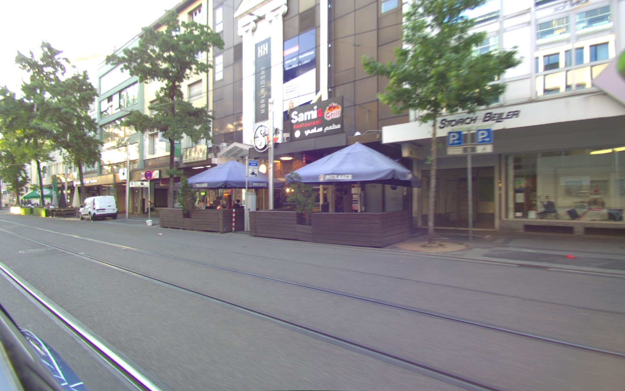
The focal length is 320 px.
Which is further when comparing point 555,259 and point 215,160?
point 215,160

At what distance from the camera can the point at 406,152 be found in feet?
46.7

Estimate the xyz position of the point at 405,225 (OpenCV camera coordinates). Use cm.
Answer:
(317, 100, 1052)

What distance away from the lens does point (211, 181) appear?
15.0 m

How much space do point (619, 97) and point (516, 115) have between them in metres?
2.15

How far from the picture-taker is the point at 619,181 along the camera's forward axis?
34.6 feet

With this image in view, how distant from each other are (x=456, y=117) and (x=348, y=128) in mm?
6428

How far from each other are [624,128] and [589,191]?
6.80 ft

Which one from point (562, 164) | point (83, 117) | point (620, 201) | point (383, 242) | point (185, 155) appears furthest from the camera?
point (83, 117)

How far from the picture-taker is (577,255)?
25.1 ft

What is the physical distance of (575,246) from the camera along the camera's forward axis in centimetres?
881

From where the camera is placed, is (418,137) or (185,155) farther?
(185,155)

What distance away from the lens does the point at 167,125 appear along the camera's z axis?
57.0ft

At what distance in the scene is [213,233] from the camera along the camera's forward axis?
14.5m

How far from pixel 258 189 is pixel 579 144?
14.3m

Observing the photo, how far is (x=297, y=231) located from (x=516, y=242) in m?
6.83

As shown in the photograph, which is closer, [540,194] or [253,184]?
[540,194]

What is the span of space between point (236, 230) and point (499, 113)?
10.9m

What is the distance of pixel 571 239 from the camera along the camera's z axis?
33.2 ft

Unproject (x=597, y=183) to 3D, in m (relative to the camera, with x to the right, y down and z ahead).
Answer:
(9.82, -0.36, 10.99)

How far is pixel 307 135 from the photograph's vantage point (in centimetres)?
1466

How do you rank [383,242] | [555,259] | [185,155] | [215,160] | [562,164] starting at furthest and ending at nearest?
[185,155]
[215,160]
[562,164]
[383,242]
[555,259]

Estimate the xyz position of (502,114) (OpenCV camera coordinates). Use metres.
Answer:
(5.76, -2.30, 9.59)
